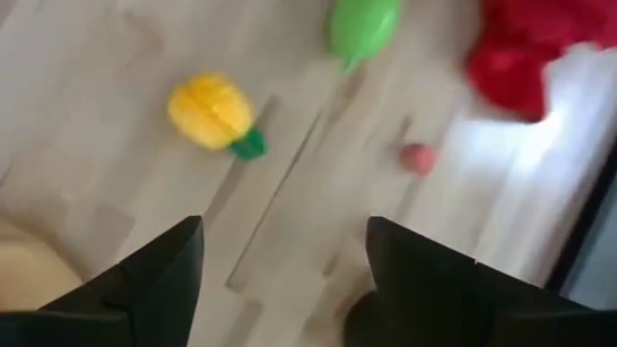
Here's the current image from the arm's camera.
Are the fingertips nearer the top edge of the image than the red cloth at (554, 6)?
No.
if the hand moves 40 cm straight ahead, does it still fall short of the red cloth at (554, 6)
no
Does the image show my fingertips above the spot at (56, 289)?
Yes.
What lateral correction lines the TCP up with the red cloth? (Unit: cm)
Estimate: 23.7 cm to the right.
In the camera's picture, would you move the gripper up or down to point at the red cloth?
Up, in its own frame.
